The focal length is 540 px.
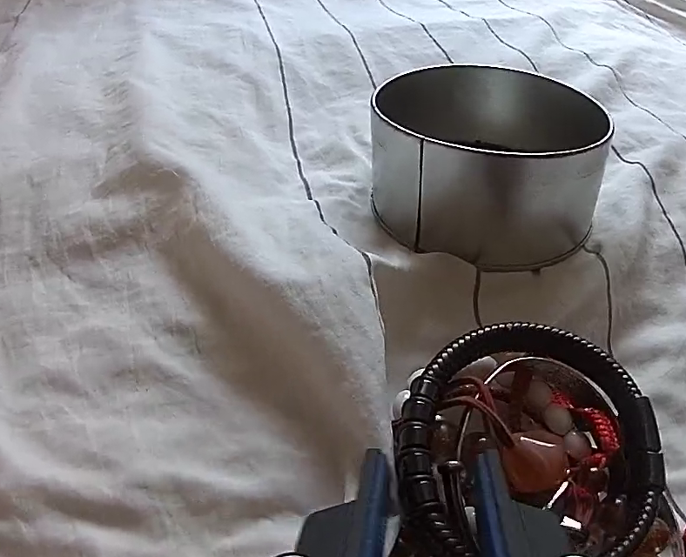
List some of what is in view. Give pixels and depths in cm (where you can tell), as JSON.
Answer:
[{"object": "round silver tin", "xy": [489, 166], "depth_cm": 17.4}, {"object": "white striped sheet", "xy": [80, 218], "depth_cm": 19.3}, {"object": "black coiled bracelet", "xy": [421, 456]}]

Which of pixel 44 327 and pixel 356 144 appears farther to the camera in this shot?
pixel 356 144

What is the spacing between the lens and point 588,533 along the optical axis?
4.38 inches

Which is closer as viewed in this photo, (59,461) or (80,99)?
(59,461)

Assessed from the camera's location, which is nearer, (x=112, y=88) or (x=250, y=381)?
(x=250, y=381)

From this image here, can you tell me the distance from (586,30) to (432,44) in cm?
18.3

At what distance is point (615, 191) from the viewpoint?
0.726 ft

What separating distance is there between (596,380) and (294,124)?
19.5 centimetres

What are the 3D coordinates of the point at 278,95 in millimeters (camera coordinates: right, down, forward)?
(-37, -100, 282)

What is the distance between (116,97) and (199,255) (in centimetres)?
13.0

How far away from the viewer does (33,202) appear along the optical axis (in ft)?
0.657

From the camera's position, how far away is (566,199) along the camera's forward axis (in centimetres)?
18.3

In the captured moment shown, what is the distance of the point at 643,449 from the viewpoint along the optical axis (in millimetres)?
119

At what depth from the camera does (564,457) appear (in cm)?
12.3

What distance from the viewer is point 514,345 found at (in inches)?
5.64

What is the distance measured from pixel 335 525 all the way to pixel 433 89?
20.2 centimetres

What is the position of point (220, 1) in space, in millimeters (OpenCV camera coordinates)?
(-112, -238, 411)

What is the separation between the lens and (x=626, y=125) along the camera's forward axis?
26.8 centimetres
